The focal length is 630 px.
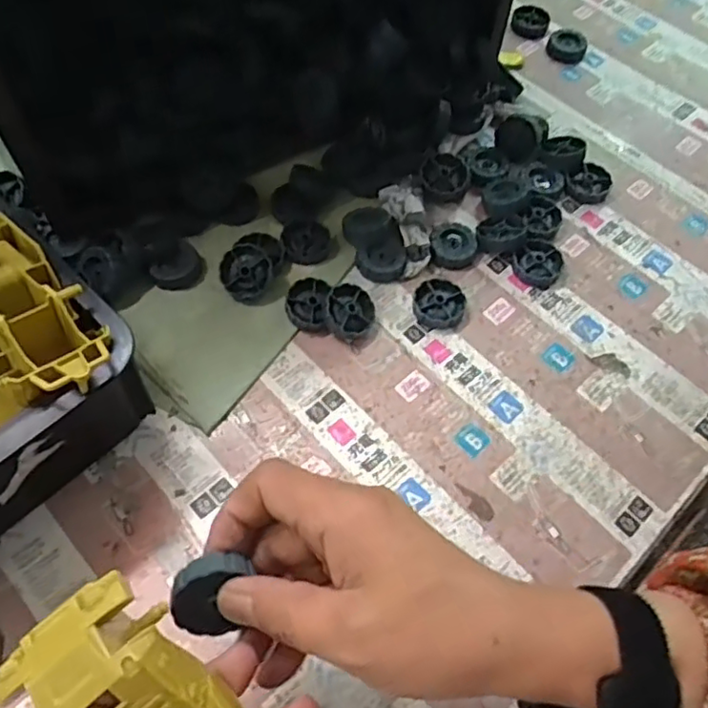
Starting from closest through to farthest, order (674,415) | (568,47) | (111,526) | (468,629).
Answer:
(468,629) → (111,526) → (674,415) → (568,47)

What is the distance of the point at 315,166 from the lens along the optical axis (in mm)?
528

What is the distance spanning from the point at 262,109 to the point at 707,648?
449 millimetres

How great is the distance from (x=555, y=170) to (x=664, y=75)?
0.208 metres

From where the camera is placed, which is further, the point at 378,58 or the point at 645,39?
the point at 645,39

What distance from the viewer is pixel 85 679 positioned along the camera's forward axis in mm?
212

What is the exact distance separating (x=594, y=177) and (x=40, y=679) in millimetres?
513

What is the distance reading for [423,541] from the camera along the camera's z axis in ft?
0.815

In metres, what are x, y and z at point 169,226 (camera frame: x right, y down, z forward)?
(-0.141, -0.098, 0.481)

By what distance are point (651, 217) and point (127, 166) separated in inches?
16.51

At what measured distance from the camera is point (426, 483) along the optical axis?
0.408 meters

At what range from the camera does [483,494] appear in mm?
406

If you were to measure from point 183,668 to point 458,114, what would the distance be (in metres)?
0.473

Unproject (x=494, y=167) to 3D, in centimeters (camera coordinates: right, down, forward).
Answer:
(12.1, -16.0, 53.7)

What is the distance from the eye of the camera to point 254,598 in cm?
25.8

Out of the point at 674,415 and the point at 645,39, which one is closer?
the point at 674,415

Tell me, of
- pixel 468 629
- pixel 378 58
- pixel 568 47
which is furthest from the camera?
pixel 568 47

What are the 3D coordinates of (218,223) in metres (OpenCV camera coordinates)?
(-0.108, -0.104, 0.502)

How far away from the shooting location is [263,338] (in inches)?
18.02

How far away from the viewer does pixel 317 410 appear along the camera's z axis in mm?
431

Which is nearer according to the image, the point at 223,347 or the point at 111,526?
the point at 111,526

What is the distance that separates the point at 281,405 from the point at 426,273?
0.159 metres

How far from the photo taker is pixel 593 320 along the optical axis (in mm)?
472
